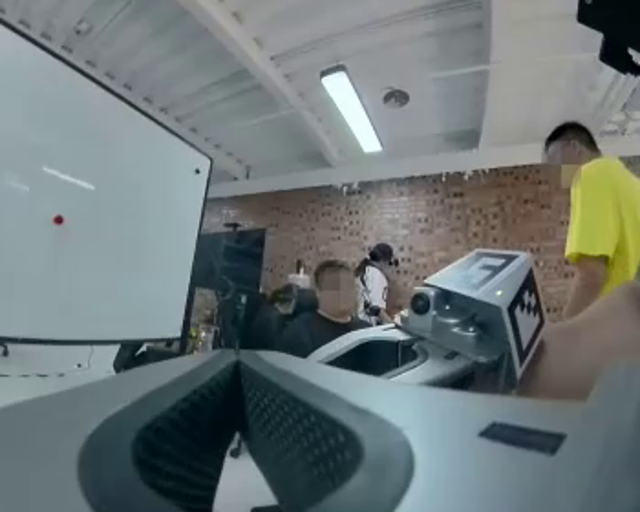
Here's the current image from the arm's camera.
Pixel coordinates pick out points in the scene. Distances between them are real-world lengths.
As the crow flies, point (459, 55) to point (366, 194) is 2.29 m.
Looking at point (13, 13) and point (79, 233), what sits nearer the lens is point (79, 233).
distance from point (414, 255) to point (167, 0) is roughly 4.17 m
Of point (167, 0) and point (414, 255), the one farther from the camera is point (414, 255).
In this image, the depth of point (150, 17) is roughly 1.69 m.
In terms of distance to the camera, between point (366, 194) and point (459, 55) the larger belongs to point (366, 194).
